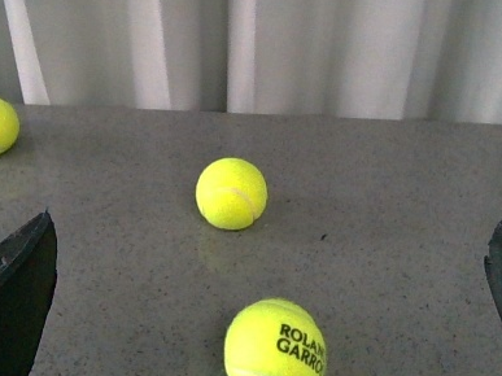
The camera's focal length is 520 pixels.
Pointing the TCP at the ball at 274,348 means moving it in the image down.
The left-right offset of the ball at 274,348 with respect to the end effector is 2.4 cm right.
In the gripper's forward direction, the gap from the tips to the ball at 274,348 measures 12.5 cm.
